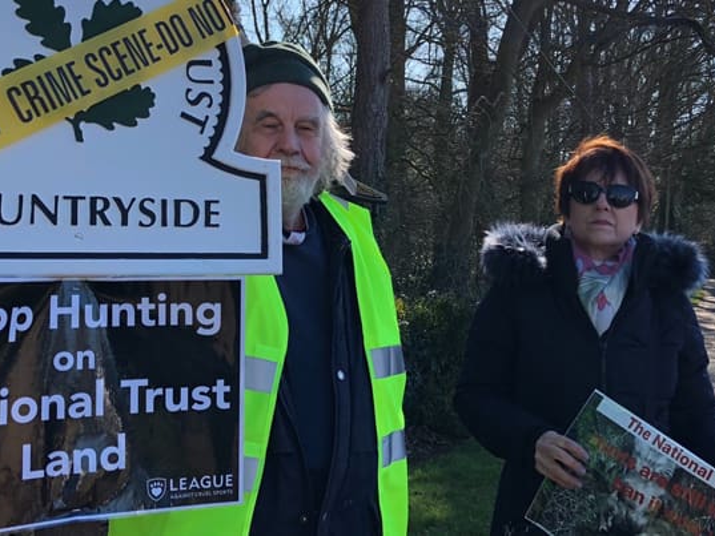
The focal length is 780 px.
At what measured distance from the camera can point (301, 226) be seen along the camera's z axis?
6.78 feet

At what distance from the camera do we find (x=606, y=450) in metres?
2.10

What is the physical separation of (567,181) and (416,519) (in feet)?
12.0

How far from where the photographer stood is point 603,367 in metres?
2.26

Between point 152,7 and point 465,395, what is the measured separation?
149 centimetres

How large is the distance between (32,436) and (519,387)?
148cm

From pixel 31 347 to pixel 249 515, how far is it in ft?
2.01

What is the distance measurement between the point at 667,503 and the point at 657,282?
640mm

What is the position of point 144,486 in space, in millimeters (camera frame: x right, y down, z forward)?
(-406, 417, 1466)

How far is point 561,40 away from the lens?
15481 mm

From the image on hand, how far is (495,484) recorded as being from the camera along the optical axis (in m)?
6.48

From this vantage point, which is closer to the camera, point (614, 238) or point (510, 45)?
point (614, 238)

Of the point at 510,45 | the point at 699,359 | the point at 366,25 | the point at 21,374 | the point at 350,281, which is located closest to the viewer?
the point at 21,374

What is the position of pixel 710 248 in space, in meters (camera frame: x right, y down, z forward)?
(17.16, -0.97, 39.15)

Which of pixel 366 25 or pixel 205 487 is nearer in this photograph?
pixel 205 487

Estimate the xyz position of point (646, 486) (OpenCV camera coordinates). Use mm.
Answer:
(755, 572, 2093)

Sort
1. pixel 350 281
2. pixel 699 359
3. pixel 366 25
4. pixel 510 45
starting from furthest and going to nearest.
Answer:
pixel 510 45 → pixel 366 25 → pixel 699 359 → pixel 350 281

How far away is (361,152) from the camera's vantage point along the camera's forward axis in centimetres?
864

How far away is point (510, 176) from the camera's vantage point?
44.7 feet

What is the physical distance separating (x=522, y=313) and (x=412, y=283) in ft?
24.4

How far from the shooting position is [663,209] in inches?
1115

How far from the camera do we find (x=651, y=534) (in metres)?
2.10

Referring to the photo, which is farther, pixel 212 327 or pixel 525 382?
pixel 525 382
